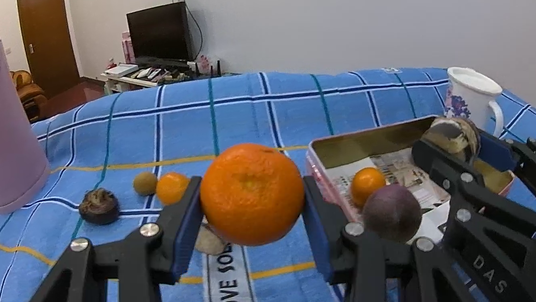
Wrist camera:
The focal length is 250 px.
A laser rangefinder at the camera fires one pulse that strikes both the dark fruit @ 391,213 and the big orange @ 251,187. Does the reflection off the dark fruit @ 391,213 come back later? Answer in JSON.
=> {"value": "yes"}
If a crop mistakenly cut the dark fruit @ 391,213 out of the photo, which half was kept, right or left? Answer in JSON.
=> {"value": "left"}
To keep a tool well away from the big orange @ 251,187, on which side of the dark fruit @ 391,213 should it wait, left or right in the image? Answer in JSON.
=> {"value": "right"}
